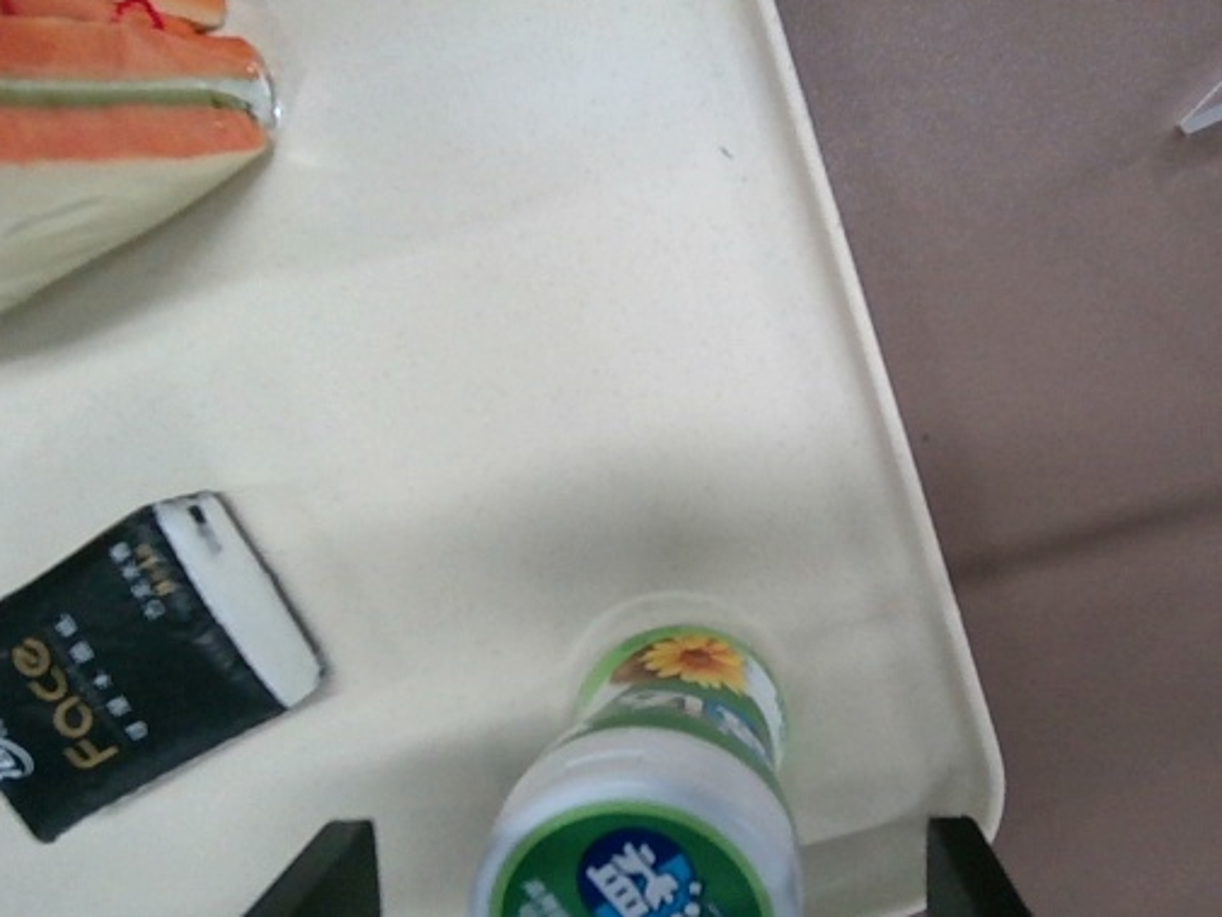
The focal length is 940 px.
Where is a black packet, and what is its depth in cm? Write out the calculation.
Position in the image: (117, 695)
Edge pixels: (59, 564), (183, 763)
Size in the image = sqrt((183 - 59)**2 + (763 - 564)**2) = 234 px
Actual size ~ 5.1 cm
Depth = focal length * actual size / size in the image = 940 * 5.1 / 234 = 20.5 cm
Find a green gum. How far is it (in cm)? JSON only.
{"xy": [649, 857], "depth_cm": 14.4}
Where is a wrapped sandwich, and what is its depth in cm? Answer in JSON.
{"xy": [83, 107], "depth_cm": 16.8}
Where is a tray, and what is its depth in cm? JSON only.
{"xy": [562, 361], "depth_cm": 21.4}
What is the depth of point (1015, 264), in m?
0.207
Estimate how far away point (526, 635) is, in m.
0.226
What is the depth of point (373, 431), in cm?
21.9
